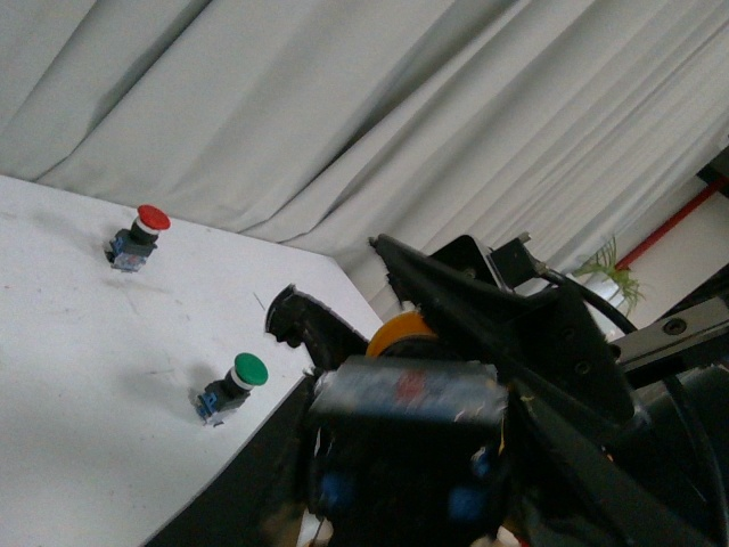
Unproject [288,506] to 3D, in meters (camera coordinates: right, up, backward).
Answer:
(-0.013, -0.037, -0.074)

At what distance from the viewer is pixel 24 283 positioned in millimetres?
416

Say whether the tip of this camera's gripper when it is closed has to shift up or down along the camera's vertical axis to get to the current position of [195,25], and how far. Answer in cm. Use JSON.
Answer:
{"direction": "up", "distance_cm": 27.8}

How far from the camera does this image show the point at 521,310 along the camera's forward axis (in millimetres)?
152

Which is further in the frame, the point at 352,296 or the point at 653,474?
the point at 352,296

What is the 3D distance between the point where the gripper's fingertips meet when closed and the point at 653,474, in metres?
0.132

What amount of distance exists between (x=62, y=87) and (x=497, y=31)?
0.620 meters

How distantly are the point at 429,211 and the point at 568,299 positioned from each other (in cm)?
95.9

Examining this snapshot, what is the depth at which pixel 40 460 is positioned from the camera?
0.322m

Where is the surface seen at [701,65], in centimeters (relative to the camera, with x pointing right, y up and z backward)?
(100.0, 63.8, -134.1)

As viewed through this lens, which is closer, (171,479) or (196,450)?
(171,479)

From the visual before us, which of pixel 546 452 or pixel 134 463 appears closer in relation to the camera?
pixel 546 452

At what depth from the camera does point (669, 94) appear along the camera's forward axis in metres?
1.366

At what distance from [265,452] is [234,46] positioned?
0.531 metres

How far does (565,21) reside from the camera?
30.49 inches

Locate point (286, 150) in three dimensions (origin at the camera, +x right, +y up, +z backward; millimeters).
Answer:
(-121, 197, -696)

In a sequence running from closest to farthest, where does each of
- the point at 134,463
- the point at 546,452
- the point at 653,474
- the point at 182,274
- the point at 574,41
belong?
the point at 546,452, the point at 653,474, the point at 134,463, the point at 182,274, the point at 574,41

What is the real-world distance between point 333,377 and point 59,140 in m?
0.541

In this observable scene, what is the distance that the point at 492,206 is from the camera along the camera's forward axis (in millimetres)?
1257

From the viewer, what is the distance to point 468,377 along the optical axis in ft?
0.278

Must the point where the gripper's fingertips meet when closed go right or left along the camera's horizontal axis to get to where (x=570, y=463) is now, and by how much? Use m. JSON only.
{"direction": "right", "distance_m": 0.024}

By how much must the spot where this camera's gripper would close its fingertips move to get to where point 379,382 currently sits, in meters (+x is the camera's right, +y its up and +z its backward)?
(-0.006, 0.002, 0.017)

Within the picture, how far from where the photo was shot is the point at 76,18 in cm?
38.2

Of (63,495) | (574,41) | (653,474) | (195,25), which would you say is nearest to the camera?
(653,474)

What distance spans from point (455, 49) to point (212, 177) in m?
0.438

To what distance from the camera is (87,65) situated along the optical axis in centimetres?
43.3

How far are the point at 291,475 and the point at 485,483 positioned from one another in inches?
1.31
